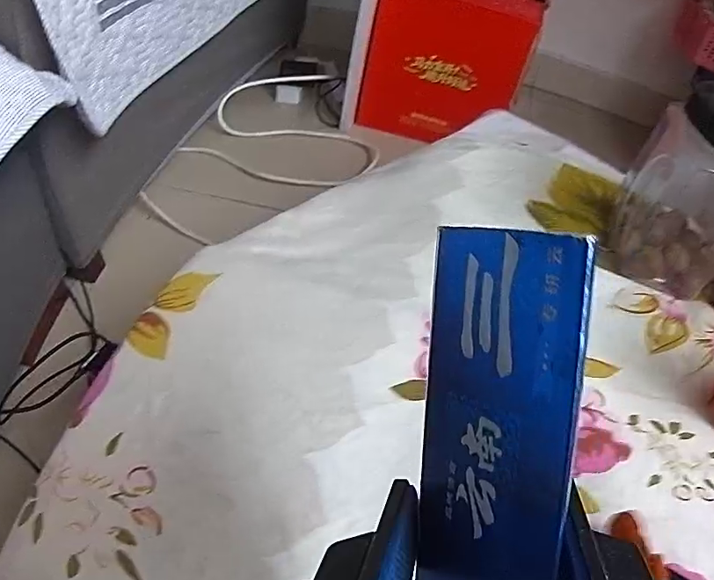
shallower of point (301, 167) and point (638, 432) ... point (638, 432)
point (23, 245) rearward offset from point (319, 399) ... 21.4 centimeters
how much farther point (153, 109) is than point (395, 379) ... 37.3 centimeters
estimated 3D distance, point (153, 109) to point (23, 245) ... 27.1 centimeters
